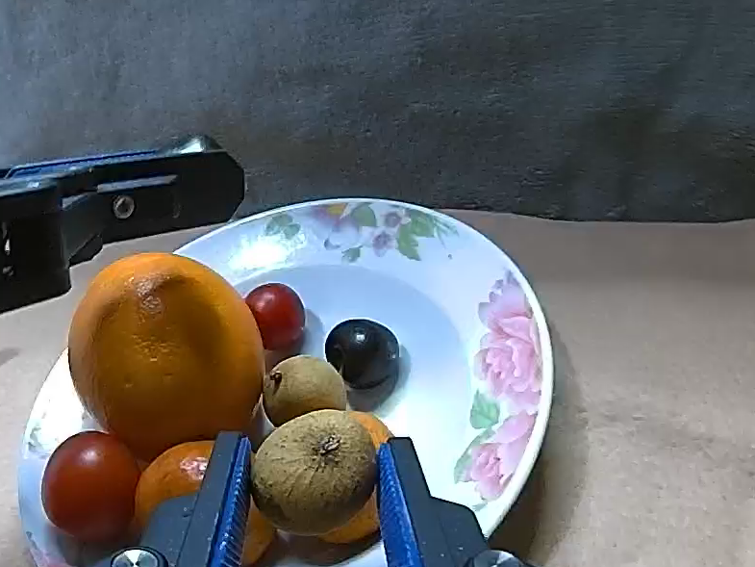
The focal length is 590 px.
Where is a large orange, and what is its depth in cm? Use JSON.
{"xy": [166, 361], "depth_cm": 16.3}
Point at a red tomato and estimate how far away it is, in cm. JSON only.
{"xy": [91, 475], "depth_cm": 15.3}
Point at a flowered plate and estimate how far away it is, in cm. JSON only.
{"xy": [471, 396], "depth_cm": 16.6}
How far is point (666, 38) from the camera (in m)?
0.17
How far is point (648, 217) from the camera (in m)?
0.23
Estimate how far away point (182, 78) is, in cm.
25.4
